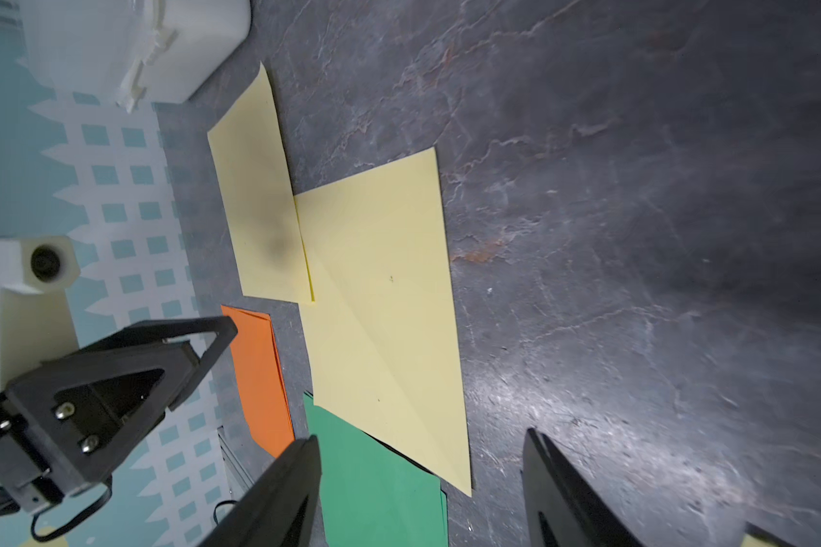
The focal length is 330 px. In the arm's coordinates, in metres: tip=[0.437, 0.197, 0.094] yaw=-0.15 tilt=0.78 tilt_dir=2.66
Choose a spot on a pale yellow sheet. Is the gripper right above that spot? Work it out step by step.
Pale yellow sheet: at (246, 148)
Going straight down, the gripper lands at: (536, 365)
Offset right in the image ≈ -0.308 m
Offset up in the image ≈ 0.115 m
Image right, in the arm's axes = (cos(yaw), sin(yaw)) = (cos(-0.15), sin(-0.15)) = (0.989, -0.149)
Image up, in the arm's axes = (-sin(yaw), cos(yaw)) = (0.149, 0.989)
Move = offset right × image right + offset up × image up = -0.308 × (0.989, -0.149) + 0.115 × (0.149, 0.989) = (-0.287, 0.160) m
New position = tip + move = (0.437, 0.197) + (-0.287, 0.160) = (0.150, 0.357) m
Distance to move = √((-0.287)² + 0.160²) = 0.329 m
Lined up (within 0.02 m)? 0.329 ≥ 0.02, so no
